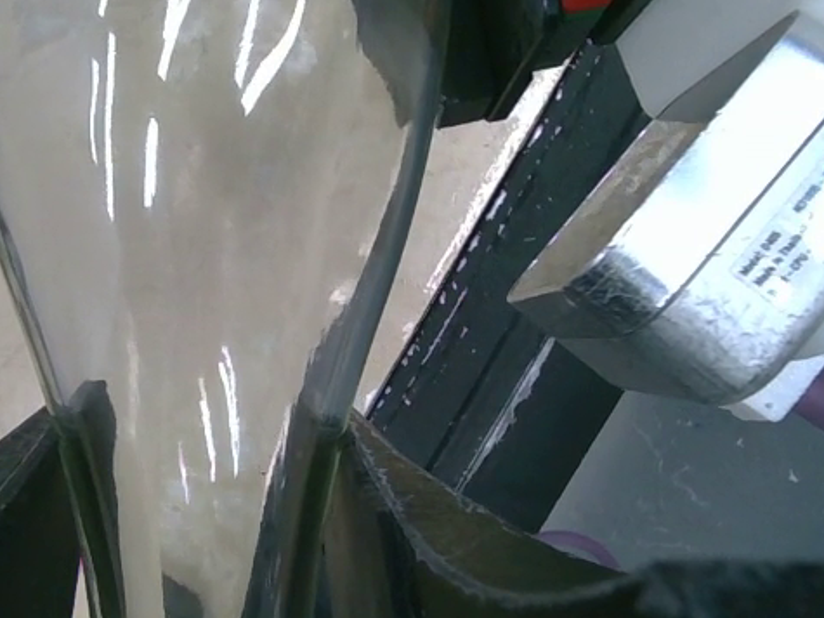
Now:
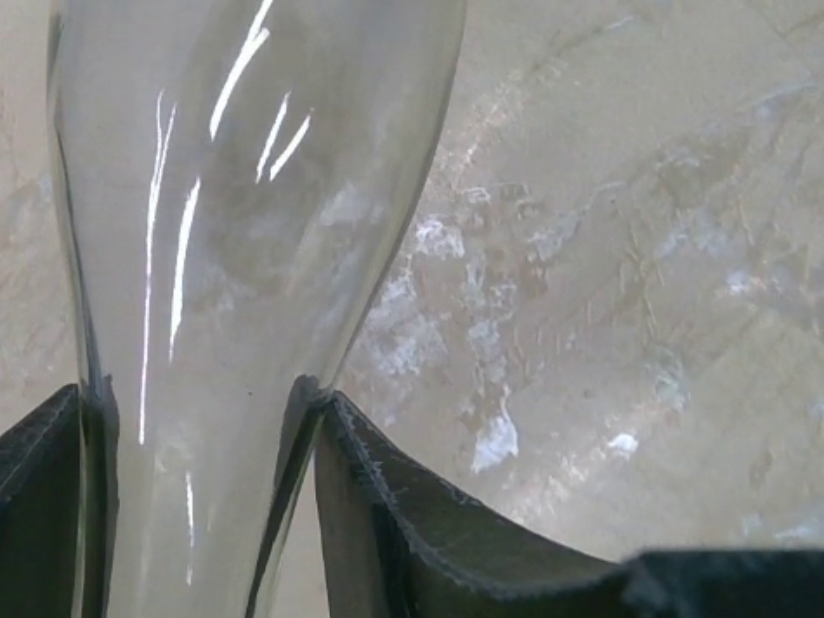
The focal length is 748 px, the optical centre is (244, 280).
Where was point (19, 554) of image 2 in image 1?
on the gripper
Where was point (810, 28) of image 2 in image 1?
out of view
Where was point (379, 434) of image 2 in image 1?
on the gripper
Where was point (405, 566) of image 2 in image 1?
on the gripper
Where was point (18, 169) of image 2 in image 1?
out of view
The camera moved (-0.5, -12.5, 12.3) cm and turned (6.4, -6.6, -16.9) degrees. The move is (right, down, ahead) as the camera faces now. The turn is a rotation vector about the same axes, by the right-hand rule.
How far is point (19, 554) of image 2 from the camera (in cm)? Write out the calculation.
In image 1: it moves with the camera, so can't triangulate
Estimated depth ≈ 9.1 cm
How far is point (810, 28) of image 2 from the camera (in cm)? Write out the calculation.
In image 1: out of view, so can't triangulate
Estimated depth ≈ 29.2 cm
